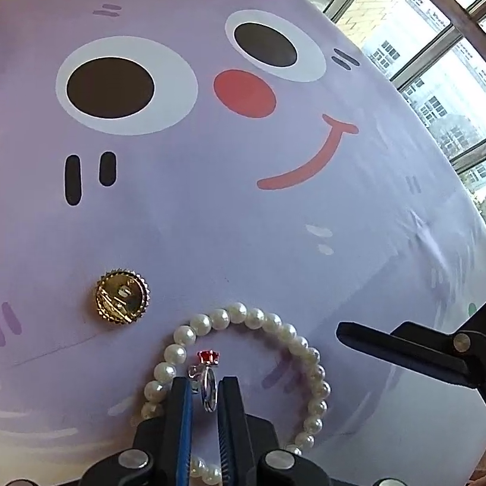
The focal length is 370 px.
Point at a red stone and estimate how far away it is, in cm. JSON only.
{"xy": [208, 357], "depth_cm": 13.2}
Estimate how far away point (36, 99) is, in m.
0.14
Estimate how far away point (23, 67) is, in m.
0.14
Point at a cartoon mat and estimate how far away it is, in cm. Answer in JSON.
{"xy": [200, 162], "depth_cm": 15.0}
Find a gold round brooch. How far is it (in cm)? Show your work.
Position in the image: (123, 297)
Edge pixels: (94, 297), (149, 297)
Apparent size = 149 - 94 = 55 px
Real size ~ 2.0 cm
Distance from the camera = focal length * real size / apparent size = 370 * 2.0 / 55 = 13.5 cm
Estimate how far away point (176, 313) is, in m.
0.14
